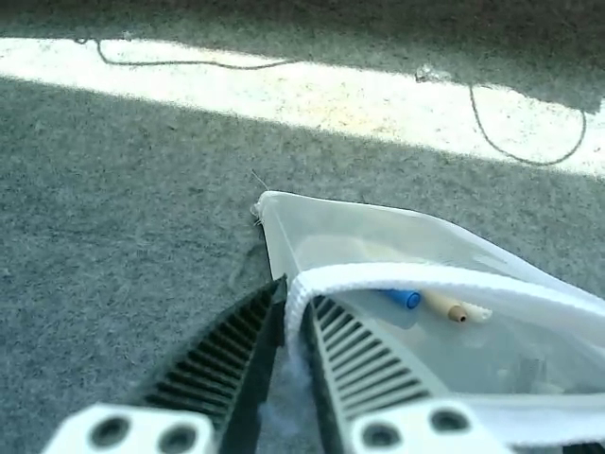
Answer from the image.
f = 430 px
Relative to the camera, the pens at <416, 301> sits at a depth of 0.28 m.
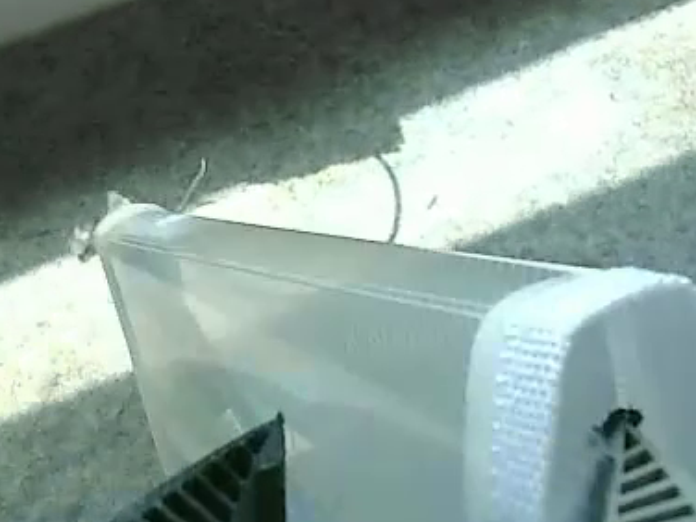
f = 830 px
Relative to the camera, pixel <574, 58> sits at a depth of 0.42 m.
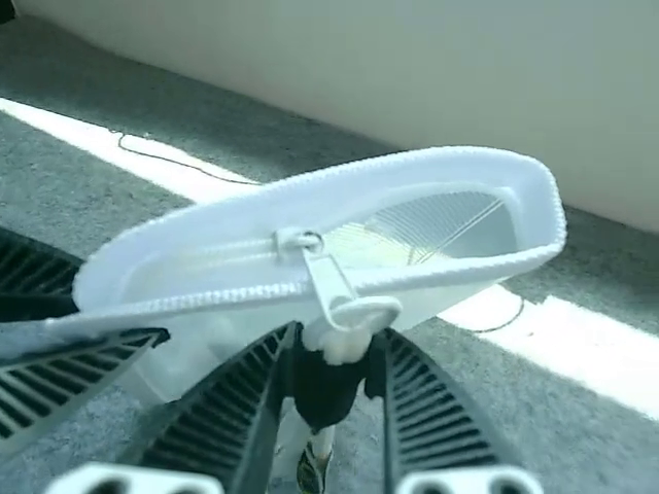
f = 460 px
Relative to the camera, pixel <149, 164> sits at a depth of 0.43 m.
